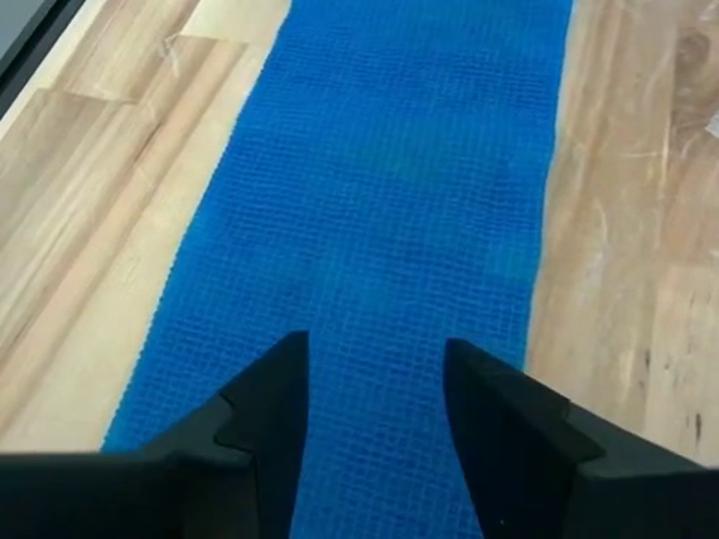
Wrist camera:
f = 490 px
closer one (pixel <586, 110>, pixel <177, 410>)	pixel <177, 410>
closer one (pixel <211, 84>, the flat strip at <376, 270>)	the flat strip at <376, 270>
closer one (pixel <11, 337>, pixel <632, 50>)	pixel <11, 337>
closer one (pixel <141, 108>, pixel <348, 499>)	pixel <348, 499>
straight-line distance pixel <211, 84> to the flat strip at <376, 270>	9.7 cm
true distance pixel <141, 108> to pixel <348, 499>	14.8 cm
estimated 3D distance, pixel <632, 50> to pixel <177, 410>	17.9 cm
